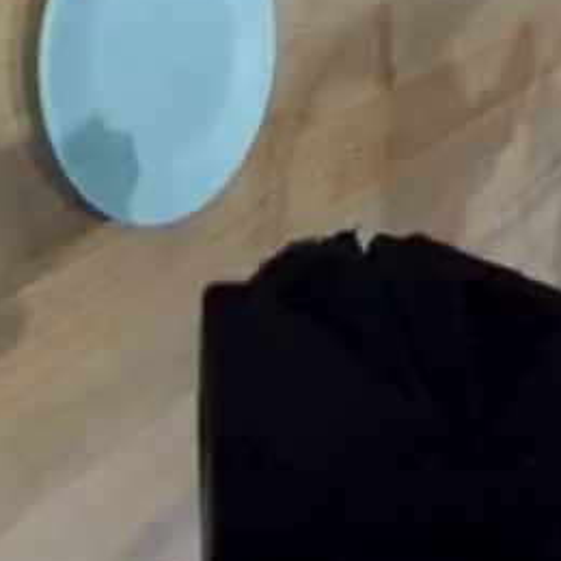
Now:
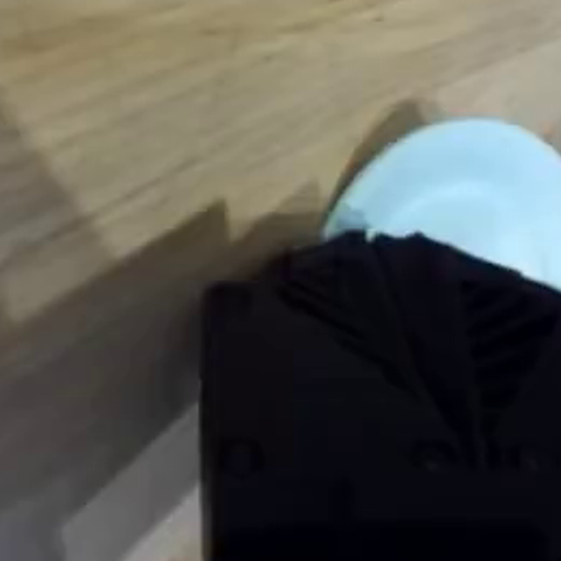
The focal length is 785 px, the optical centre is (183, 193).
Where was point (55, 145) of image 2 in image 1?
out of view
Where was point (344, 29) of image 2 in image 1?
out of view
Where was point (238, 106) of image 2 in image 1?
out of view
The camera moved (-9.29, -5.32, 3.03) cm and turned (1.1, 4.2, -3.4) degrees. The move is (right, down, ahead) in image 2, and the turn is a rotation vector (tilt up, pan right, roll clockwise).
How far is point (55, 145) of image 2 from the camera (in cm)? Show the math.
Same point in image 1: out of view, so can't triangulate
Depth ≈ 12.5 cm
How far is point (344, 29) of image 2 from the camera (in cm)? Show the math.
Same point in image 1: out of view, so can't triangulate
Depth ≈ 18.8 cm
